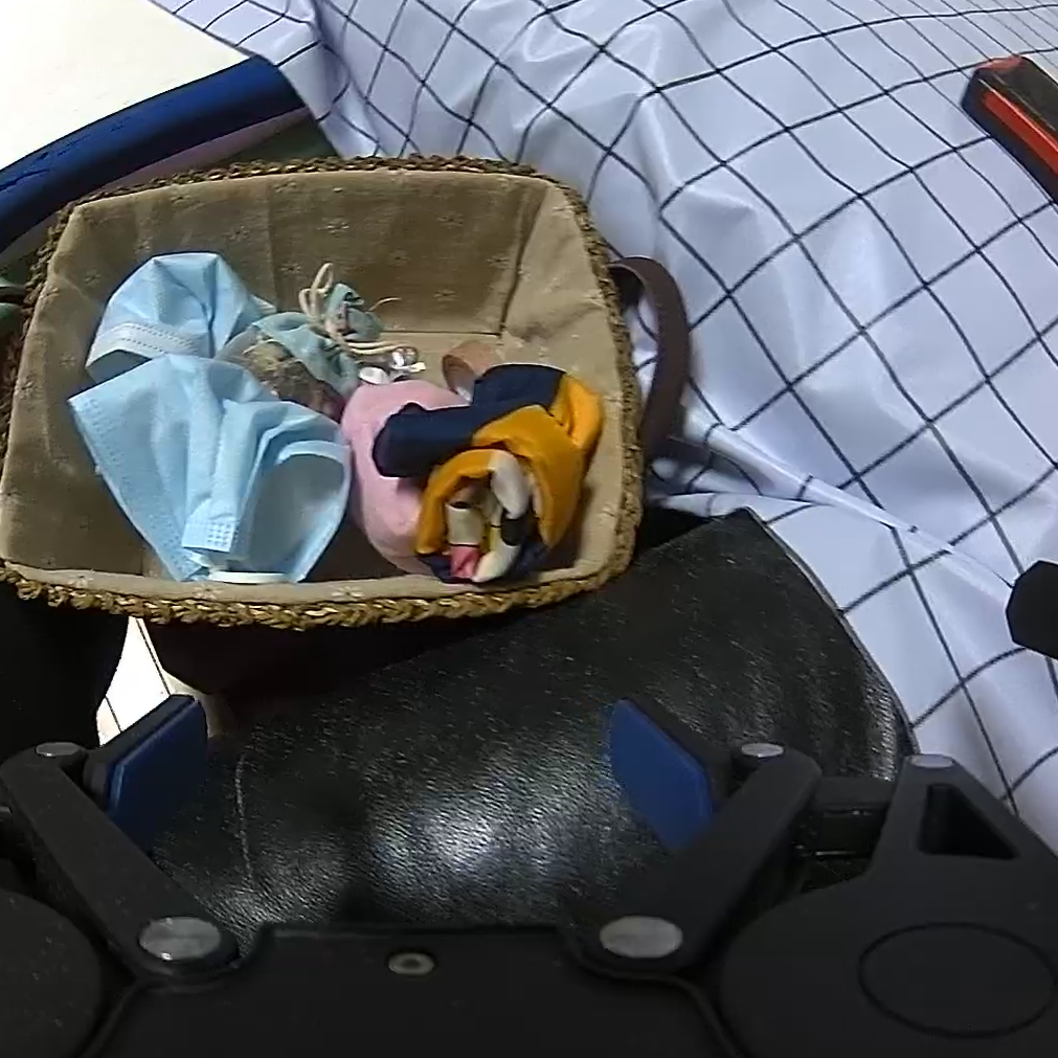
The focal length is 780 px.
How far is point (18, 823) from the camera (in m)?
0.081
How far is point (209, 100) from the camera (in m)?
0.367
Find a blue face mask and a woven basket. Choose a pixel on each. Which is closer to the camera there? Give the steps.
Blue face mask: pixel (224, 474), depth ≈ 26.4 cm
Woven basket: pixel (473, 247), depth ≈ 33.2 cm
Comparison: 26.4 < 33.2
Closer: blue face mask
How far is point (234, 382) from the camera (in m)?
0.282
